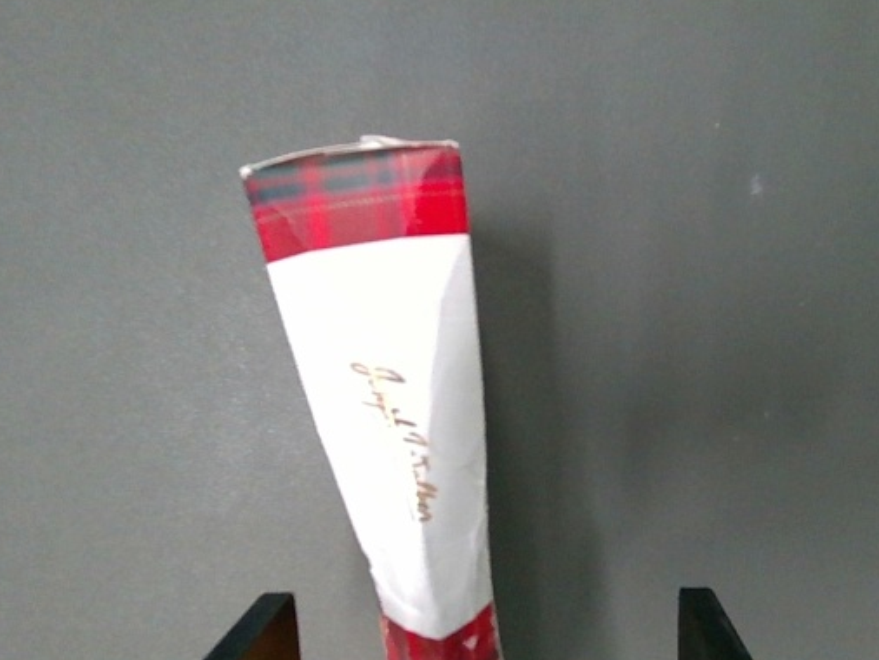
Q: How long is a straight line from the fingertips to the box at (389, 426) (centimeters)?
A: Approx. 6.0 centimeters.
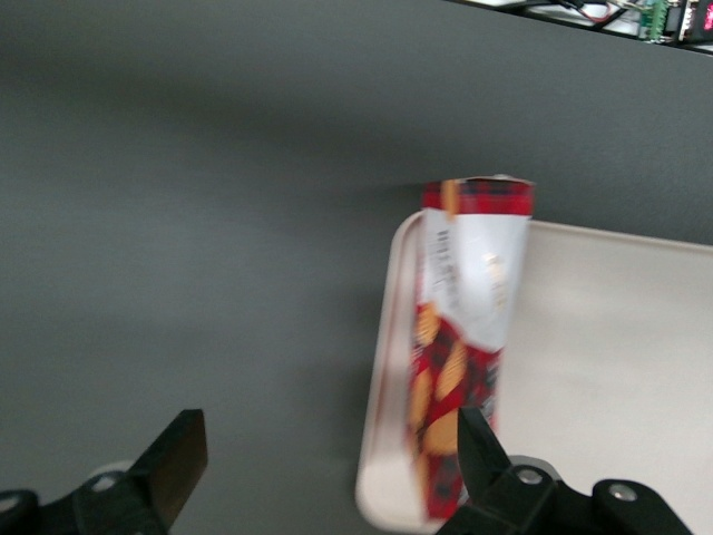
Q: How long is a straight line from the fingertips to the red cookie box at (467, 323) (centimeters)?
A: Approx. 10.9 centimeters.
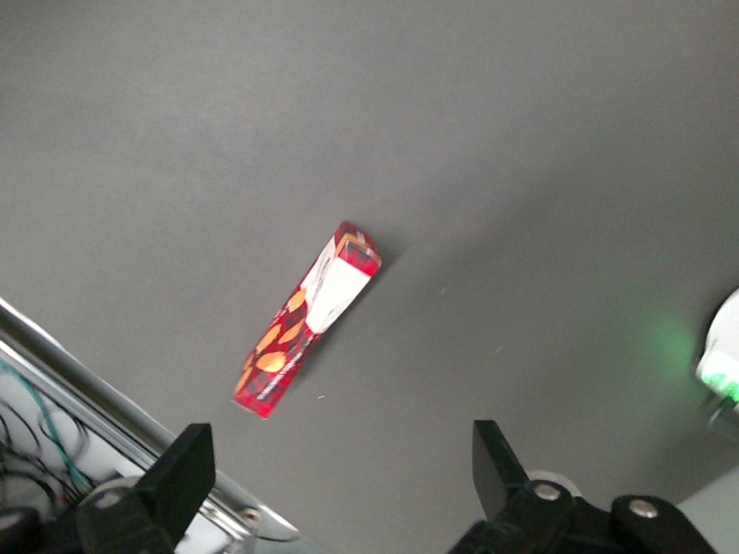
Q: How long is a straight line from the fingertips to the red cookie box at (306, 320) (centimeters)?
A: Approx. 29.2 centimeters.
